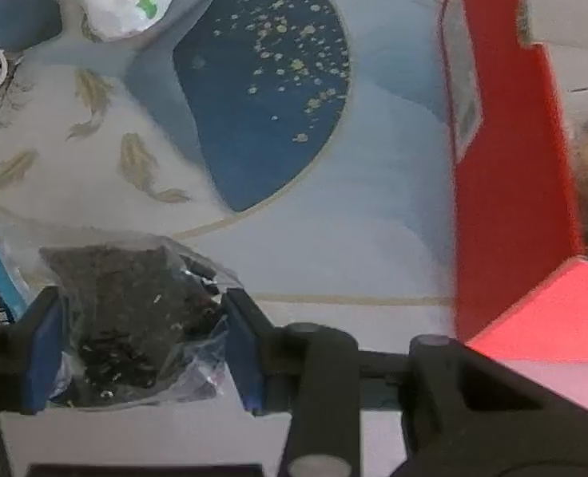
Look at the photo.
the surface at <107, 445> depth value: 23.6 centimeters
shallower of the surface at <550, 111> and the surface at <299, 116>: the surface at <550, 111>
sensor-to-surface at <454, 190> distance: 30.2 centimeters
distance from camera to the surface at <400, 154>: 31.0 centimeters
